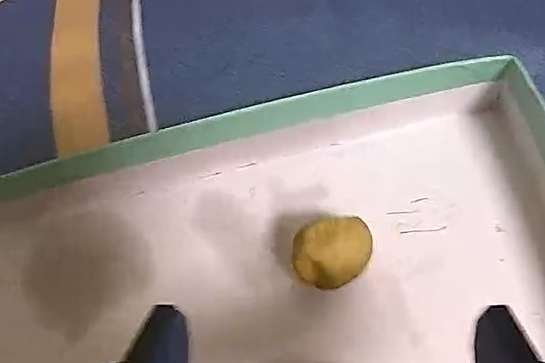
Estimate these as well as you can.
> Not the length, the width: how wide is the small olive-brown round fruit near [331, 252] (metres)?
0.027
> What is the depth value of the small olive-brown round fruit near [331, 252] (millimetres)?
168
